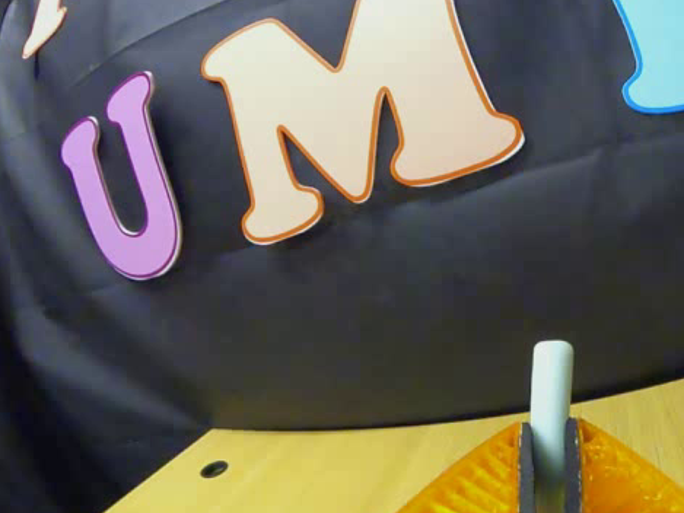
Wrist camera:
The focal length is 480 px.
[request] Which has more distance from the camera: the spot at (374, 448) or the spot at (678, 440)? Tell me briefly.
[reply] Looks like the spot at (374, 448).
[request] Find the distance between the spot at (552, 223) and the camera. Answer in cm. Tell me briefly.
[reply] It's 47.5cm away.
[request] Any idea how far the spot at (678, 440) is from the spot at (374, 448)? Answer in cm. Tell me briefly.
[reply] roughly 39.5cm
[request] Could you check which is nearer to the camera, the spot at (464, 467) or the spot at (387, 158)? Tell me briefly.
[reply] The spot at (464, 467) is closest.
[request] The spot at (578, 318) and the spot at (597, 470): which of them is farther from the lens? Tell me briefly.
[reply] The spot at (578, 318) is farther.
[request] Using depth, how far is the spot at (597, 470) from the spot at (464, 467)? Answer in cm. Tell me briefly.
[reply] Around 3.4cm.
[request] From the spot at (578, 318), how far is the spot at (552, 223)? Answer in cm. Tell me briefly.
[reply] Roughly 13.4cm.
